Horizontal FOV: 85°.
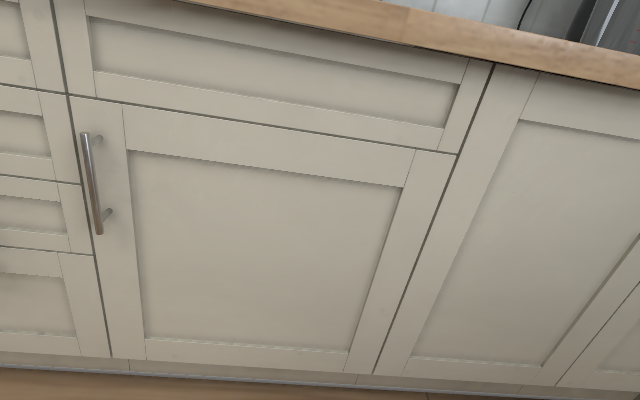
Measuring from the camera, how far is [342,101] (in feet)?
1.700

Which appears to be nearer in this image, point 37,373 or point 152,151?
point 152,151

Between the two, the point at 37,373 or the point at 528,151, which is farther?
the point at 37,373

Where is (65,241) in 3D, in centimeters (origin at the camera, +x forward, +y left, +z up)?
(60.4, 44.3, -7.2)

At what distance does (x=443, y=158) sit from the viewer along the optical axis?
1.850 ft

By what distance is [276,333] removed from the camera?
2.486ft

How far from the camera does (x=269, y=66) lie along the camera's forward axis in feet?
1.604

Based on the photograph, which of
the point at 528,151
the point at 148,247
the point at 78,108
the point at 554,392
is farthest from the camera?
the point at 554,392

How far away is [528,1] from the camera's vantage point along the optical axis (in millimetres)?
977

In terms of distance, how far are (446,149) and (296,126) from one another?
242mm

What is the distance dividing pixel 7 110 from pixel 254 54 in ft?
1.181

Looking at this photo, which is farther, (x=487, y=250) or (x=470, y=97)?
(x=487, y=250)

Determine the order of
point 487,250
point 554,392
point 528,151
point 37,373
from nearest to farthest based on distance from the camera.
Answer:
point 528,151
point 487,250
point 37,373
point 554,392

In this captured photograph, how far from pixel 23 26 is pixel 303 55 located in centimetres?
36.3

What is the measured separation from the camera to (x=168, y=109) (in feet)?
1.673

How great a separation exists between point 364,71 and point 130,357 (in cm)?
75.9

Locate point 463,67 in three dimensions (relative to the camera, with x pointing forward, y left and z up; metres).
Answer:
(0.496, -0.205, 0.189)

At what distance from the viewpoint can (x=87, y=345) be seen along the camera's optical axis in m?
0.734

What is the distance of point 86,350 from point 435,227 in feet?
2.514

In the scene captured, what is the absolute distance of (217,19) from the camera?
17.72 inches

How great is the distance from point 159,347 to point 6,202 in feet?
1.307

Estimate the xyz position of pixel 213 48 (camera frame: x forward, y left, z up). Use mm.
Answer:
(474, 145, 207)

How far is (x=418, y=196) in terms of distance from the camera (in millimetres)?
597
